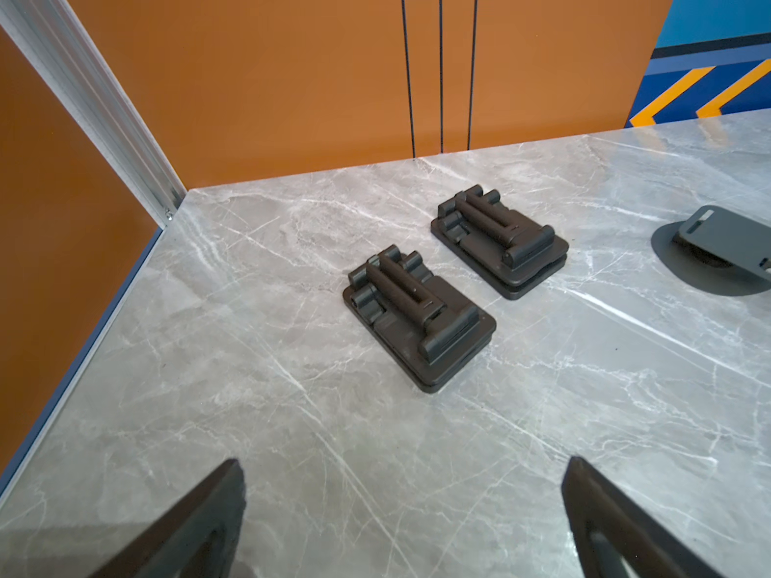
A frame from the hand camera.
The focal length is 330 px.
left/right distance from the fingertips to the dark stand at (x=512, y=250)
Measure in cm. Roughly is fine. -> 8 centimeters right
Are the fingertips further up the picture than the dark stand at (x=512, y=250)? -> no
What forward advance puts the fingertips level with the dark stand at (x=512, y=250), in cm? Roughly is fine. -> 18 centimeters
